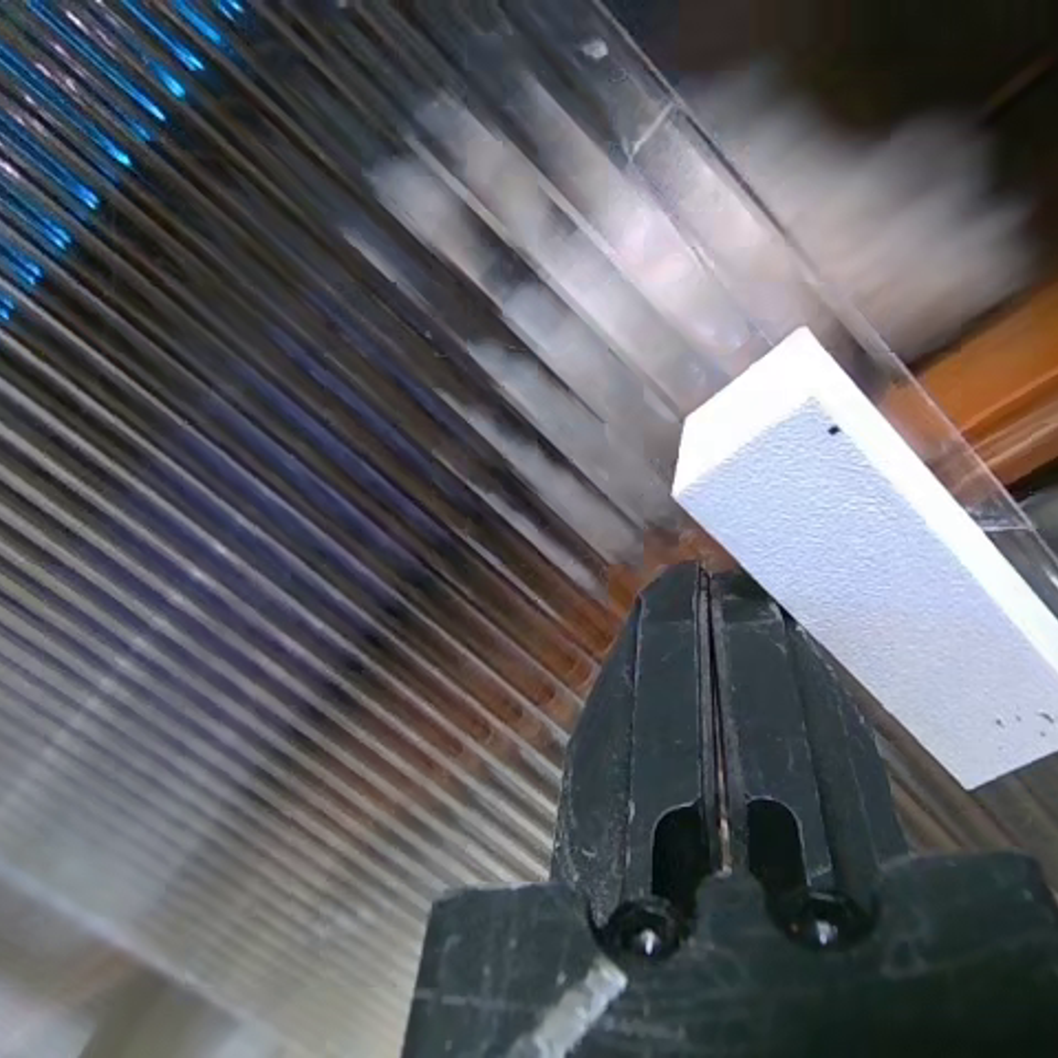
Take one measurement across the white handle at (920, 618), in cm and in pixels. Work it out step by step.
Actual span ≈ 6.3 cm
Edge pixels: (721, 390), (1041, 757)
Apparent span = √((1041 − 721)² + (757 − 390)²) = 487 px
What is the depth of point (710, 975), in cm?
5.8
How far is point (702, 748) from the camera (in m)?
0.076
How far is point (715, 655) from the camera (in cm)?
9.3
